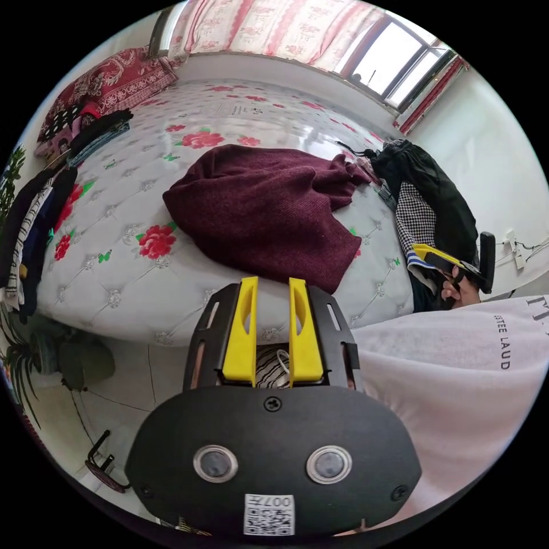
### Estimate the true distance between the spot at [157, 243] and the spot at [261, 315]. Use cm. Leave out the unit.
21.5

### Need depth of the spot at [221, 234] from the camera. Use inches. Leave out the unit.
9.0

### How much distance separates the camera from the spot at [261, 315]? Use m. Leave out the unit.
0.241

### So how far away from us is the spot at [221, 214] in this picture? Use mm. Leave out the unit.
229

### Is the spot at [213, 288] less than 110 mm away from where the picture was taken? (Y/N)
N

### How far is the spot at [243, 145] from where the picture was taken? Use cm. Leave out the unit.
36.6

